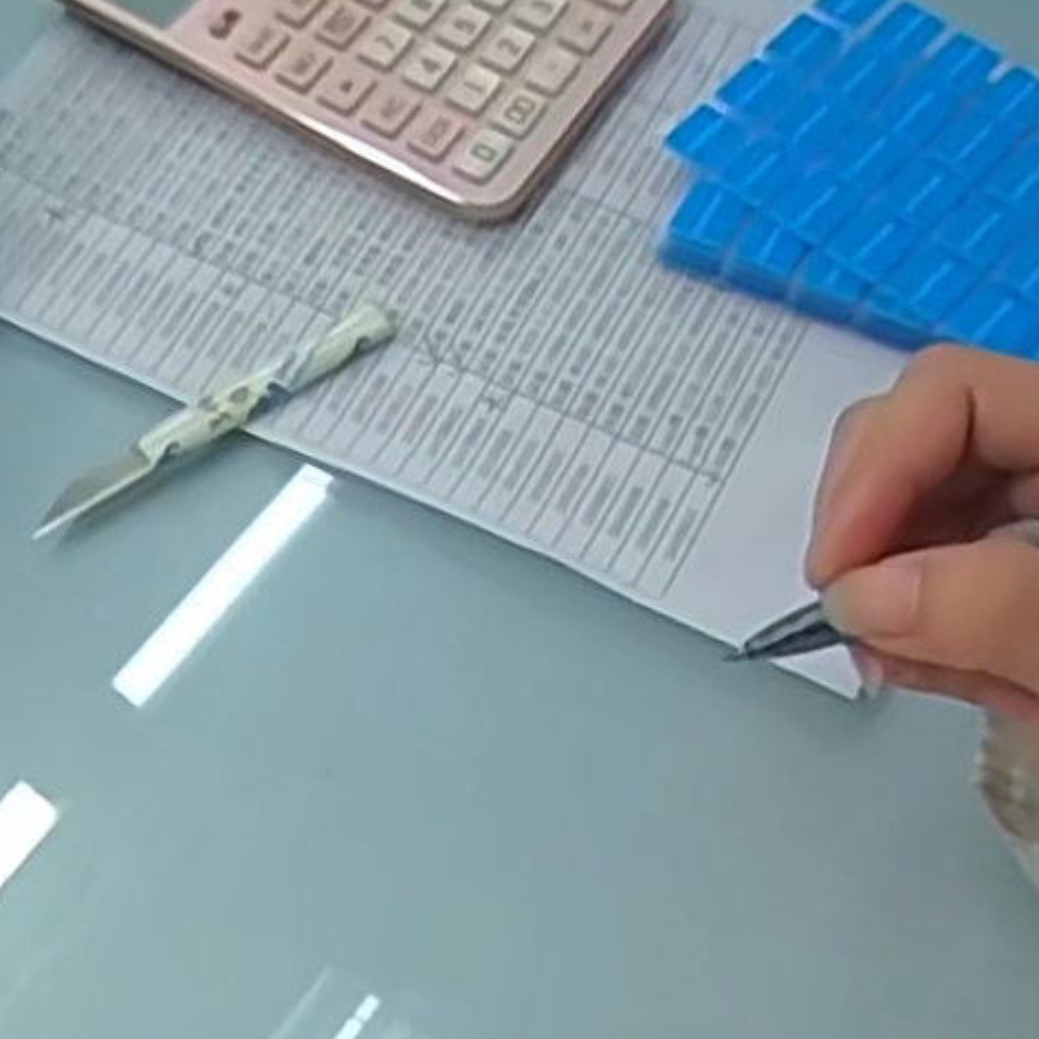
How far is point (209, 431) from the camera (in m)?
0.399
